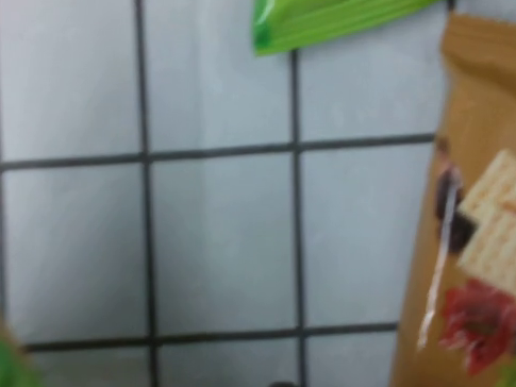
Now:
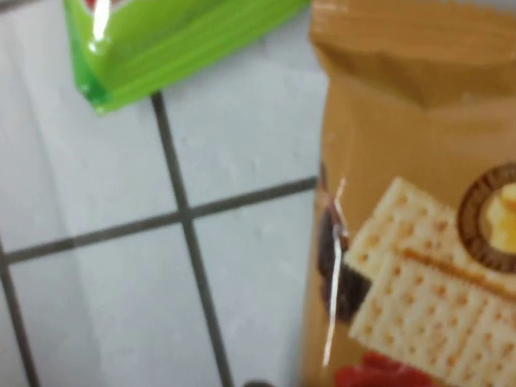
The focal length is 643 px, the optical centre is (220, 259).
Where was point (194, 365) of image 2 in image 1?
[279, 264]
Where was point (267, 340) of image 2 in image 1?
[339, 254]
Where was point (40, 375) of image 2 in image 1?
[157, 252]
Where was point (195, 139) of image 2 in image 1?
[315, 92]
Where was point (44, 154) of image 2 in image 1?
[197, 82]
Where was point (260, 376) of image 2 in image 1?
[328, 281]
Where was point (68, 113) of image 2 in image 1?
[223, 54]
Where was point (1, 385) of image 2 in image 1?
[123, 255]
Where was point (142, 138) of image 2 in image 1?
[275, 84]
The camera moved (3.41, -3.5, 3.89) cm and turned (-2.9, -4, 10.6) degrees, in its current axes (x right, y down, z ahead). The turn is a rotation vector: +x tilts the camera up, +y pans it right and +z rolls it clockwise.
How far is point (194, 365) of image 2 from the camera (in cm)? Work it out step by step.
Match in image 1: (279, 264)
Lens distortion: small
Corrected for the turn = (279, 264) rotated by (2.9, 4, -10.6) degrees = (321, 216)
Shift in y = 216 - 365 = -149 px
Pixels from centre = 216 - 259 = -43 px
Depth = (focal length * move down - pixels from centre * move ahead) / shift = (643 * (-3.5) - (-43) * 3.89) / (-149) = (-2250.5 - (-167.27)) / (-149) = -2083.23 / (-149) = 14.0 cm
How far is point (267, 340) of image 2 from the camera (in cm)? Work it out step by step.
Match in image 1: (339, 254)
Lens distortion: small
Corrected for the turn = (339, 254) rotated by (2.9, 4, -10.6) degrees = (380, 195)
Shift in y = 195 - 340 = -145 px
Pixels from centre = 195 - 259 = -64 px
Depth = (focal length * move down - pixels from centre * move ahead) / shift = (643 * (-3.5) - (-64) * 3.89) / (-145) = (-2250.5 - (-248.96)) / (-145) = -2001.54 / (-145) = 13.8 cm
